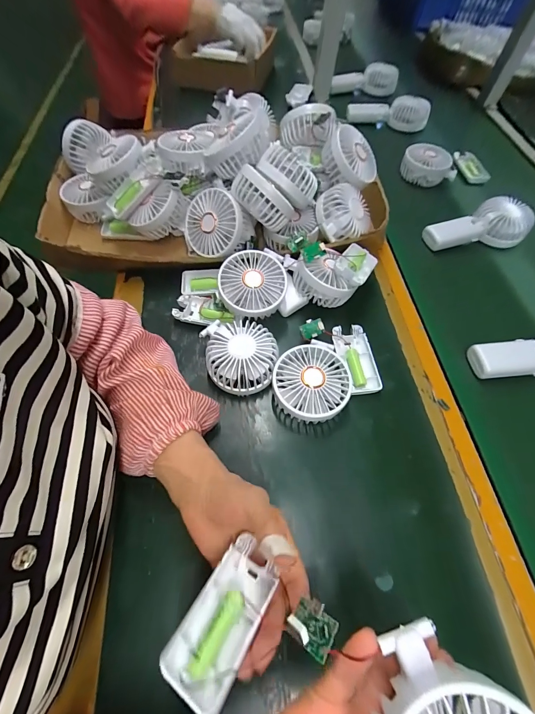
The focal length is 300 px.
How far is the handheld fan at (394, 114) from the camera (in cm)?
67.3
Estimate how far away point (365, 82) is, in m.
0.721
